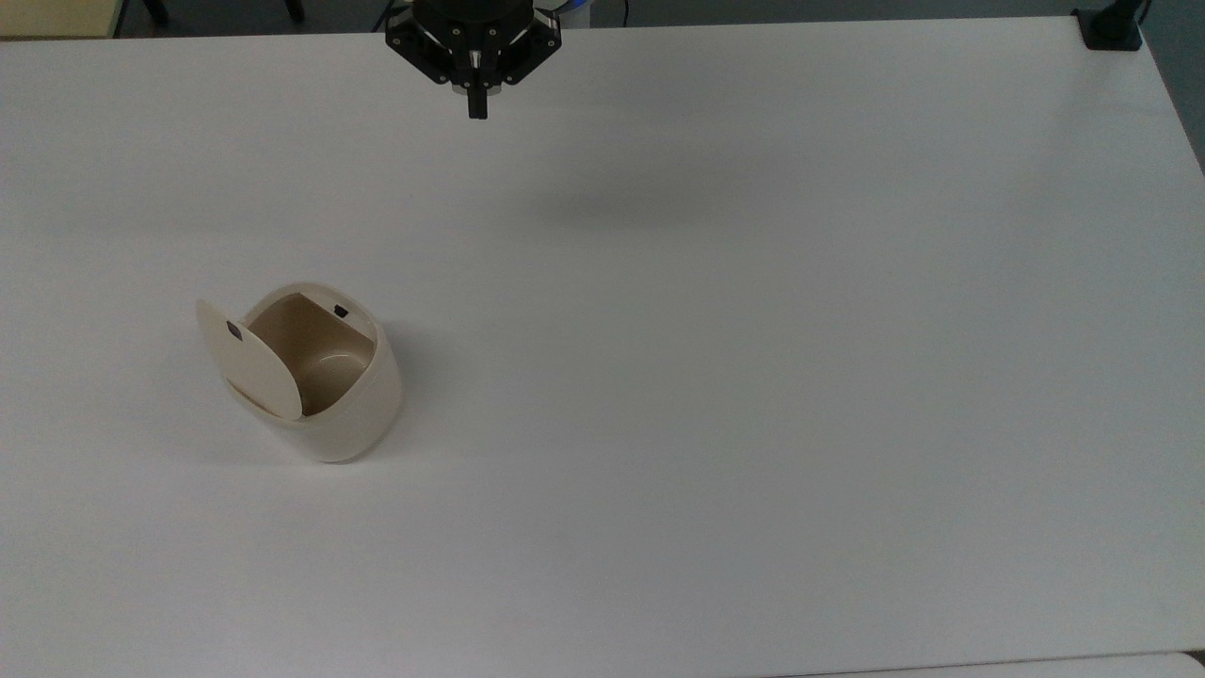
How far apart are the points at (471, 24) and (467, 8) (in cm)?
4.7
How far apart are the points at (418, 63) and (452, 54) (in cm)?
3.0
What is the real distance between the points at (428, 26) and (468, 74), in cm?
5.3
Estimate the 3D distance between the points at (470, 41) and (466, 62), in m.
0.016
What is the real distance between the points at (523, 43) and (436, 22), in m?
0.070
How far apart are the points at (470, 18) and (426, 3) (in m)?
0.041
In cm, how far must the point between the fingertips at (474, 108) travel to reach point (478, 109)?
1.7
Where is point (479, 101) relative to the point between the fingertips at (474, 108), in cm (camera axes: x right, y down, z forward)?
0.7, 0.1, -2.4
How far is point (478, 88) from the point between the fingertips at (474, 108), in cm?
3.7
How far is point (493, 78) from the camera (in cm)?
64.8
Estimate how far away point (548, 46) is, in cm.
61.5
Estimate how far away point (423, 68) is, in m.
0.626
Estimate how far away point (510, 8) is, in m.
0.562
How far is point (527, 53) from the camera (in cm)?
62.0
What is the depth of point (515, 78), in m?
0.642
